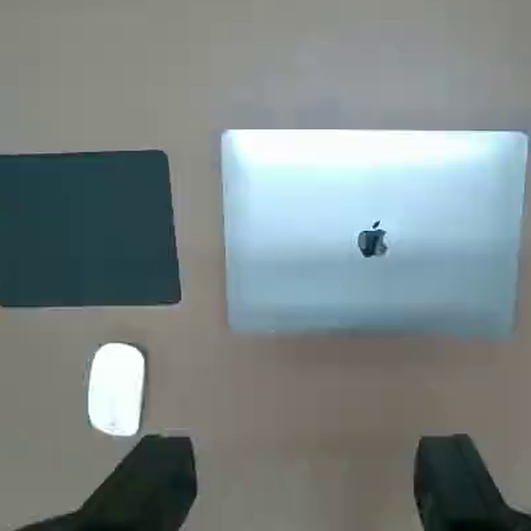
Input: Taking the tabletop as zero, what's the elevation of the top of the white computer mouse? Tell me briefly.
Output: It reaches 0.029 meters.
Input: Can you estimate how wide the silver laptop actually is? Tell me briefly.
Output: Maybe 0.208 meters.
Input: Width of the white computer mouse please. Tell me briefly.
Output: roughly 0.060 meters
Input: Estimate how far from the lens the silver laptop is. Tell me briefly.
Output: Roughly 0.535 meters.
